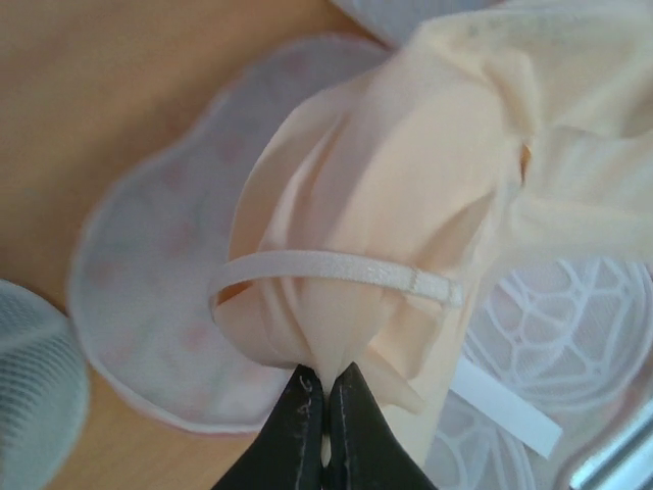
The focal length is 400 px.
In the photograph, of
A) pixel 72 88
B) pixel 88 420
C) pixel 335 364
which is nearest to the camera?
pixel 335 364

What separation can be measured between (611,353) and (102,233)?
0.387m

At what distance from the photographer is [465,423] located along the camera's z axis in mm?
287

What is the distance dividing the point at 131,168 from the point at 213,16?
13.4 centimetres

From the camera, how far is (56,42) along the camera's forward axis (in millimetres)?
295

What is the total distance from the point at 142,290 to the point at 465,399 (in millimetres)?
244

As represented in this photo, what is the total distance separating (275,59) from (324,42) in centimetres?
4.1

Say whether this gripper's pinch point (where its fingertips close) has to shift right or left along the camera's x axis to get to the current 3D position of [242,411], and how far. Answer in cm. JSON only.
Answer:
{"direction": "left", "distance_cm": 5.7}

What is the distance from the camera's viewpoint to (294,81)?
30.5 cm

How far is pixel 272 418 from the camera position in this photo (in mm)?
65

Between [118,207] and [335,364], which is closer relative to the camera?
[335,364]

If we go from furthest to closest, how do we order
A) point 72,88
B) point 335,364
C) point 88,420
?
point 72,88 > point 88,420 > point 335,364

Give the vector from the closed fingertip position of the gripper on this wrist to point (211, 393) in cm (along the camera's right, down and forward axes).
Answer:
(-7.8, 7.2, 18.2)

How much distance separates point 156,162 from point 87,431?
0.628 ft

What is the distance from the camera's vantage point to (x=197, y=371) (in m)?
0.278

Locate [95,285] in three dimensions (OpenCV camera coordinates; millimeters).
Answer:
(-160, 30, 279)

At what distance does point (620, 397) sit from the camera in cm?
29.7

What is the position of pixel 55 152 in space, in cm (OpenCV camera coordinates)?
(-19.4, -6.5, 28.6)

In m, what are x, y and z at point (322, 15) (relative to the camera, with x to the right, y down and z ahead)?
(0.000, -0.178, 0.312)

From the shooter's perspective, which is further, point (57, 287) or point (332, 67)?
point (332, 67)

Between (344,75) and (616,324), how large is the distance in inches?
11.15

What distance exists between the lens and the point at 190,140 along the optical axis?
295 mm

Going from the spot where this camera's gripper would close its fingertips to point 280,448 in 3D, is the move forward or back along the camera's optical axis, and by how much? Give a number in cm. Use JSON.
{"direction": "back", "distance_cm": 3.9}

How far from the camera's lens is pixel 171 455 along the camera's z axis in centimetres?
27.1

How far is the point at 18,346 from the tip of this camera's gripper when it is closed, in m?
0.213

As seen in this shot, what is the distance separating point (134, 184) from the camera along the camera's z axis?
288mm

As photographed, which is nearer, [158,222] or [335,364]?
[335,364]
